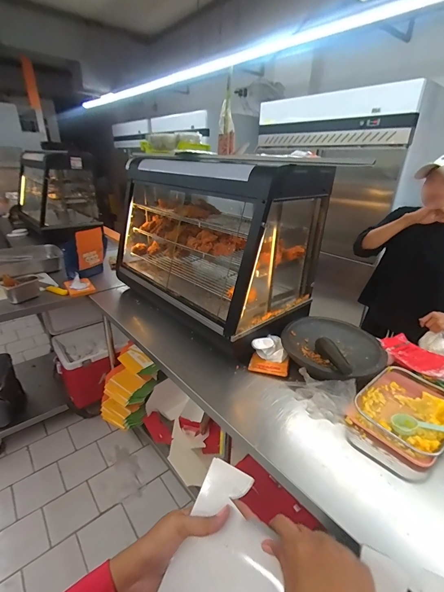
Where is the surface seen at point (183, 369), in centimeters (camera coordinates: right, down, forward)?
(-17.8, 34.5, 135.9)

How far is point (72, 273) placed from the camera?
153.2cm

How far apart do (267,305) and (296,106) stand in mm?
1656

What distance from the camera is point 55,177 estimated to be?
2.019m

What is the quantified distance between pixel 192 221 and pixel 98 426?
4.166ft

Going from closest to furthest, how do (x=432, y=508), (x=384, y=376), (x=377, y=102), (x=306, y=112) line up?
1. (x=432, y=508)
2. (x=384, y=376)
3. (x=377, y=102)
4. (x=306, y=112)

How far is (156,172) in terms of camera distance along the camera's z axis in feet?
4.012

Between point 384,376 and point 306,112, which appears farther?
point 306,112

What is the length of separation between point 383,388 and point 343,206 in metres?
1.567

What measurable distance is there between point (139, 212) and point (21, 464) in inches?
53.22

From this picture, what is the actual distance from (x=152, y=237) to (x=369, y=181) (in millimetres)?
1535

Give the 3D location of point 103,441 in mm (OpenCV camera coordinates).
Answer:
(-626, 773, 1542)

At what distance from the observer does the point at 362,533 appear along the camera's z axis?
1.892ft

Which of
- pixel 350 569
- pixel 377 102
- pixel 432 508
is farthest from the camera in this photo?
pixel 377 102

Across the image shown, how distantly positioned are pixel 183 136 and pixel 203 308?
79.8 cm

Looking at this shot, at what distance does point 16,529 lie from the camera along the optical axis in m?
1.200

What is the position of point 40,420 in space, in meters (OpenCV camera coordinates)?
(-0.938, 0.645, 1.507)

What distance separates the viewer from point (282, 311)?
1079mm

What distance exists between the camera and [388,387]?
35.26 inches

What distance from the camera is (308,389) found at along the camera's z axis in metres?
0.869

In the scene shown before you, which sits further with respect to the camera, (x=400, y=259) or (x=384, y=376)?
(x=400, y=259)

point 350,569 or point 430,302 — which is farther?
point 430,302

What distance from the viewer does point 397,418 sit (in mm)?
781
